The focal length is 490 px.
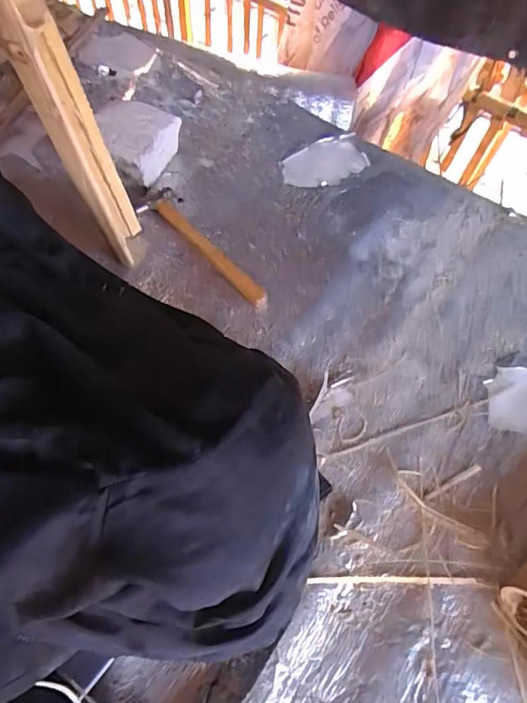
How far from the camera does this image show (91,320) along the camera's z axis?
19.23 inches

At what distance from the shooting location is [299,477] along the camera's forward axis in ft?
1.363

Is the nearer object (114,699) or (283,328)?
(114,699)

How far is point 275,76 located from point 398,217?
679mm

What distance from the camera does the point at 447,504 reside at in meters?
0.591

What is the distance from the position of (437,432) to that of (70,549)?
18.21 inches

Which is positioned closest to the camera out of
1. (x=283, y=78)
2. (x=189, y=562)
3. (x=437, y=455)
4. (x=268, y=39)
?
(x=189, y=562)

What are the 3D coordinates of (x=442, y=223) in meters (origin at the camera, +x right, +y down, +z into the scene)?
(0.294, -0.209, 0.837)

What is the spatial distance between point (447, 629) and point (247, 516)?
0.300 metres

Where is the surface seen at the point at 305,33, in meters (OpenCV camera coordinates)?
(0.107, -0.858, 1.360)

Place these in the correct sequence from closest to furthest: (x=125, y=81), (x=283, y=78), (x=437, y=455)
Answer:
(x=437, y=455)
(x=125, y=81)
(x=283, y=78)

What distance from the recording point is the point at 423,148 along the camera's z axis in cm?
142.6

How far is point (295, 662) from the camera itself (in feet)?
1.633

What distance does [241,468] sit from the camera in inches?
14.46

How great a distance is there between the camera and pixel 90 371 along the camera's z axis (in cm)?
41.6

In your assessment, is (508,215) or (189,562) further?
(508,215)

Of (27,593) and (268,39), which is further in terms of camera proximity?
(268,39)

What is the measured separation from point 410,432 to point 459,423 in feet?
0.212

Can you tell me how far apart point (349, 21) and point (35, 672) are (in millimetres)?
1426

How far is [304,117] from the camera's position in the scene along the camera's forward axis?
0.952m

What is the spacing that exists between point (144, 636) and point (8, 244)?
17.40 inches

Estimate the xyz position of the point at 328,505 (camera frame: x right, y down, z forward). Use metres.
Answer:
(0.075, 0.185, 0.586)

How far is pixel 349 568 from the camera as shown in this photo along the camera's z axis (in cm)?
54.7
